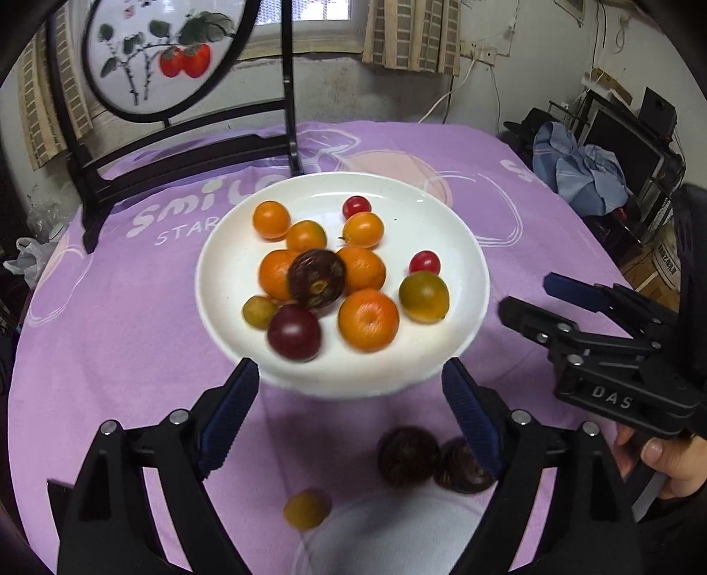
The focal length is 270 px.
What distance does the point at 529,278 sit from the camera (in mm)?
253

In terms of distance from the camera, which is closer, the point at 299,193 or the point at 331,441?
the point at 331,441

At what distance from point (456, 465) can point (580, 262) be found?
12.61 inches

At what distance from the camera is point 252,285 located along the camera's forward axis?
0.764 feet

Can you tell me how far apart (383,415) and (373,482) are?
4.9 centimetres

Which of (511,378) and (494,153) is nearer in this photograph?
(511,378)

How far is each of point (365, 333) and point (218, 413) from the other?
0.117m

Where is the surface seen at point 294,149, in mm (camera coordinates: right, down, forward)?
(-70, -180, 308)

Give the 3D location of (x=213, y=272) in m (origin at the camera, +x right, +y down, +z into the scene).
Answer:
(-0.119, -0.017, 0.218)

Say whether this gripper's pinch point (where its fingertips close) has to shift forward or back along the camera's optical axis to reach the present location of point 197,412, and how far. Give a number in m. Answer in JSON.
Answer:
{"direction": "back", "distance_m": 0.056}

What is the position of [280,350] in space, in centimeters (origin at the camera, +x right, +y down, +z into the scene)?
(-4.5, 3.9, 17.1)

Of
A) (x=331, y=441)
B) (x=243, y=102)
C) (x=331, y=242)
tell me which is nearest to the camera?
(x=331, y=441)

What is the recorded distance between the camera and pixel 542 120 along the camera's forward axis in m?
0.707

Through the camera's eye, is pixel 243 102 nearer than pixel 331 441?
No

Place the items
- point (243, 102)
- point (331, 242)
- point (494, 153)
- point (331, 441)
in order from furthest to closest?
point (243, 102)
point (494, 153)
point (331, 242)
point (331, 441)

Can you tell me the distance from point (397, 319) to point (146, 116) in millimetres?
402

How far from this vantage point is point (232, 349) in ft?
0.550

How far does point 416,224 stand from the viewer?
288 mm

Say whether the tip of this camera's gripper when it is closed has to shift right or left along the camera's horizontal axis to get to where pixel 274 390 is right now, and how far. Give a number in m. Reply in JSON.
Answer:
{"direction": "left", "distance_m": 0.054}

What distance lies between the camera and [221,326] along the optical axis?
183mm

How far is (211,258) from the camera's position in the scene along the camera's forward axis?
0.730 ft

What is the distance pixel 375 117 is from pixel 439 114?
0.270 meters

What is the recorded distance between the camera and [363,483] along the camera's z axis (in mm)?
148

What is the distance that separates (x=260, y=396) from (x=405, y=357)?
0.365 ft

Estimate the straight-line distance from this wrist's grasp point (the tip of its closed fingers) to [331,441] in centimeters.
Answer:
7.6

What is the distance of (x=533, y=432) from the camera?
0.061m

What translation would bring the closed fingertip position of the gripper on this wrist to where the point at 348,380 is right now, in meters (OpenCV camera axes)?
(0.000, 0.026, 0.049)
